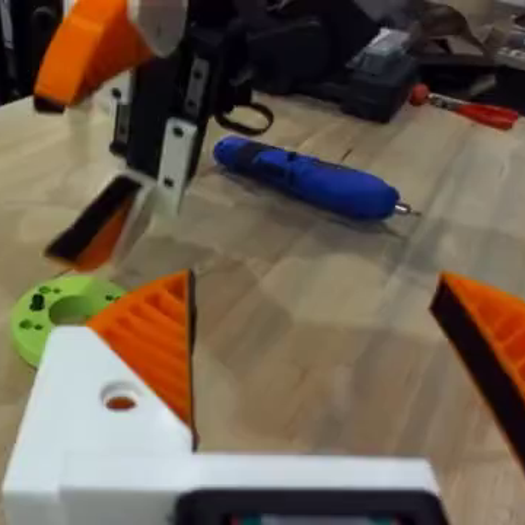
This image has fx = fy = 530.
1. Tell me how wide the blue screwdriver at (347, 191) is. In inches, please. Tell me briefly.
The true width of the blue screwdriver at (347, 191) is 1.8 in.
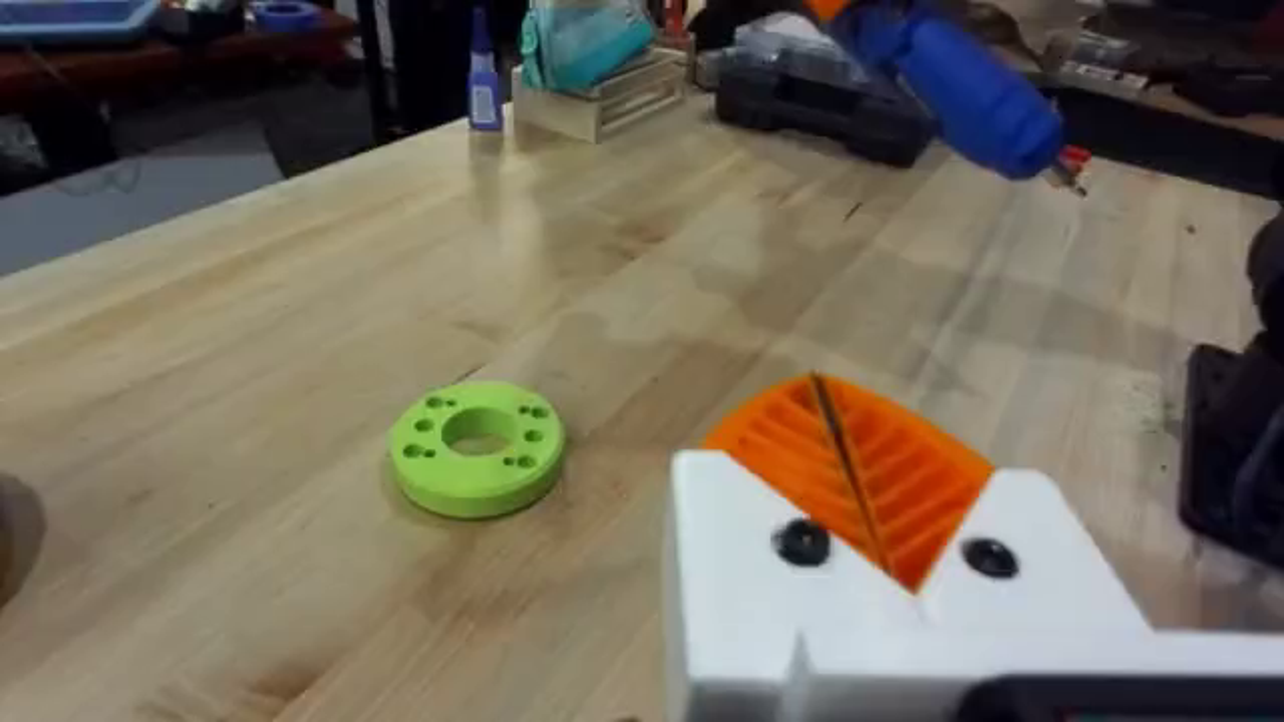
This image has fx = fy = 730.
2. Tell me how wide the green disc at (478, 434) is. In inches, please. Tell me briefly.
The true width of the green disc at (478, 434) is 3.4 in.
